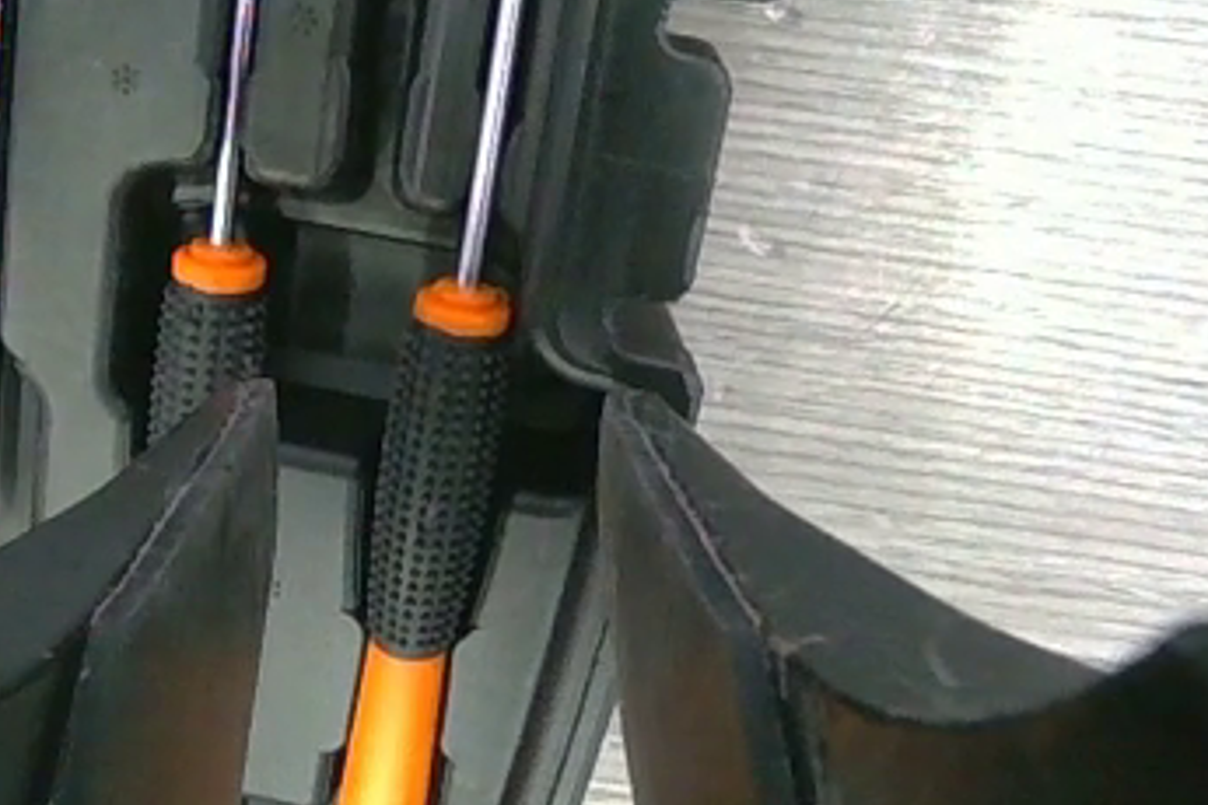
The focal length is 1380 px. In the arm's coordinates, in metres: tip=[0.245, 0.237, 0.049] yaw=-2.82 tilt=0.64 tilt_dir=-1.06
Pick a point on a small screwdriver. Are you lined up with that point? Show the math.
Small screwdriver: at (428, 533)
Going straight down, the gripper lands at: (447, 387)
Error right in the picture ~ -0.003 m
Error up in the picture ~ -0.019 m
Picture right, in the arm's axes = (cos(yaw), sin(yaw)) = (cos(-2.82), sin(-2.82)) = (-0.949, -0.316)
Picture up, in the arm's axes = (-sin(yaw), cos(yaw)) = (0.316, -0.949)
Move = error right * picture right + error up * picture up = -0.003 * (-0.949, -0.316) + (-0.019) * (0.316, -0.949) = (-0.003, 0.019) m
Target = tip + move = (0.245, 0.237) + (-0.003, 0.019) = (0.242, 0.256) m
Length of the move = sqrt((-0.003)**2 + 0.019**2) = 0.019 m
Lined up (within 0.02 m)? 0.019 < 0.02, so yes
